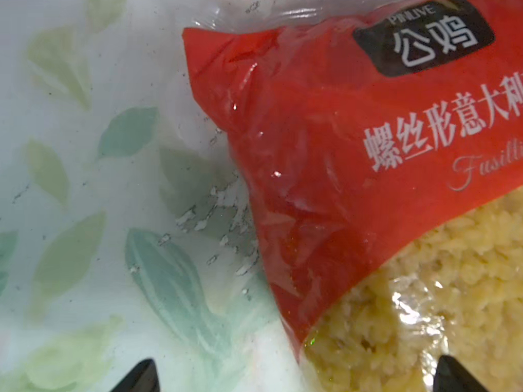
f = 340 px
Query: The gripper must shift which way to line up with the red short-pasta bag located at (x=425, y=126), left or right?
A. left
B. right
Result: B
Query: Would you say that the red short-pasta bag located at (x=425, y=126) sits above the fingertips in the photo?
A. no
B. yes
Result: B
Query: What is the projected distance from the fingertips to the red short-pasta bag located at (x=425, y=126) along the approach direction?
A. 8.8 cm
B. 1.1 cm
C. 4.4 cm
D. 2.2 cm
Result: C
